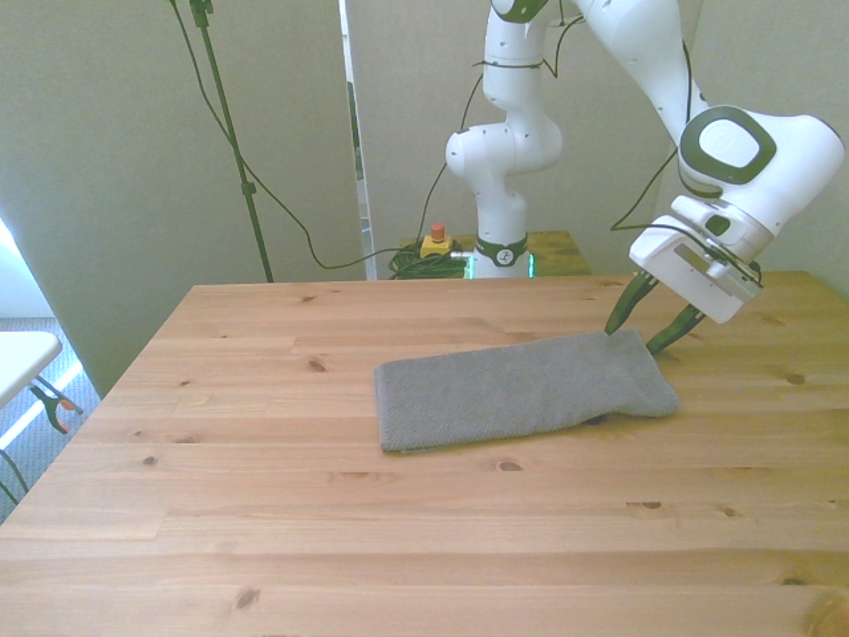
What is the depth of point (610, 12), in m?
0.692
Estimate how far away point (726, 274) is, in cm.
69.0
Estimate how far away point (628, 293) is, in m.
0.704
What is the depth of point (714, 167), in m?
0.641
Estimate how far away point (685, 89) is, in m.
0.753
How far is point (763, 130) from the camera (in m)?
0.615
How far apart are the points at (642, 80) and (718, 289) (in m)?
0.329
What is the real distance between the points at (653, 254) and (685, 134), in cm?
16.3
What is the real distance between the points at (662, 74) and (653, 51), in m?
0.048
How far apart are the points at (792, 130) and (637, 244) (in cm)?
21.4
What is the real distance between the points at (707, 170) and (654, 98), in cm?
19.1
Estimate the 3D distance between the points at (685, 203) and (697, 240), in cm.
4.9
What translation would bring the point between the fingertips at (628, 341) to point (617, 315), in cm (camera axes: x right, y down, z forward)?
-2.7, -3.8, -3.1
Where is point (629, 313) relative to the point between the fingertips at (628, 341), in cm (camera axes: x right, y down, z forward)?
-1.4, -4.0, -4.0
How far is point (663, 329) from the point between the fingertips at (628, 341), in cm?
5.8
